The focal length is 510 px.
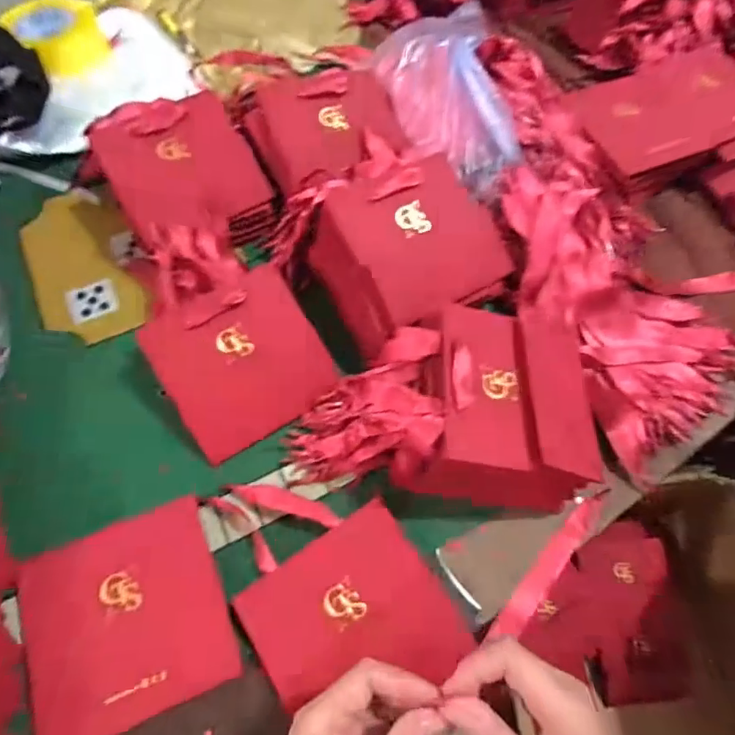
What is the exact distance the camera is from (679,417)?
0.469 metres

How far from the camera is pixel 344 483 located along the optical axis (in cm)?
45.6

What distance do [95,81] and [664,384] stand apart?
0.767 metres

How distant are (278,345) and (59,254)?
10.70 inches

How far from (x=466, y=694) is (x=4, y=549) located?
0.376 meters

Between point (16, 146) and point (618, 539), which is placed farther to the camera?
point (618, 539)

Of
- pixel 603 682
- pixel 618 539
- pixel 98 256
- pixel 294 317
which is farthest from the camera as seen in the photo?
pixel 618 539

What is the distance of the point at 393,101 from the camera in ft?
1.889

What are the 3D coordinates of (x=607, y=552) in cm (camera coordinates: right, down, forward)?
(41.7, 32.0, 90.2)

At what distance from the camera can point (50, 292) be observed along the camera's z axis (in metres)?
0.530

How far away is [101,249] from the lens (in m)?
0.559

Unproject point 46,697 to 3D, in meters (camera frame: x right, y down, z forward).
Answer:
(-0.228, 0.234, 0.373)

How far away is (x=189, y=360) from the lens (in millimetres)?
460

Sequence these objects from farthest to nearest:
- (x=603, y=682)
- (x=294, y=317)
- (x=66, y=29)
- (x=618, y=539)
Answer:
(x=618, y=539) → (x=603, y=682) → (x=66, y=29) → (x=294, y=317)

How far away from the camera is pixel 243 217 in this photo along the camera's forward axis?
1.769 feet

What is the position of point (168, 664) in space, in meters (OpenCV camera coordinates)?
(-0.147, 0.220, 0.388)

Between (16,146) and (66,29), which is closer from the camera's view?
(16,146)

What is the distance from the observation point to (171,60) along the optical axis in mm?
726

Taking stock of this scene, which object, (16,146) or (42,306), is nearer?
(42,306)

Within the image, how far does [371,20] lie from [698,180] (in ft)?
1.742

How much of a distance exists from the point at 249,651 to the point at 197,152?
1.546 feet

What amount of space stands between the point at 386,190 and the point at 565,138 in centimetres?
27.9

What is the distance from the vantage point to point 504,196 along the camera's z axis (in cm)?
52.2
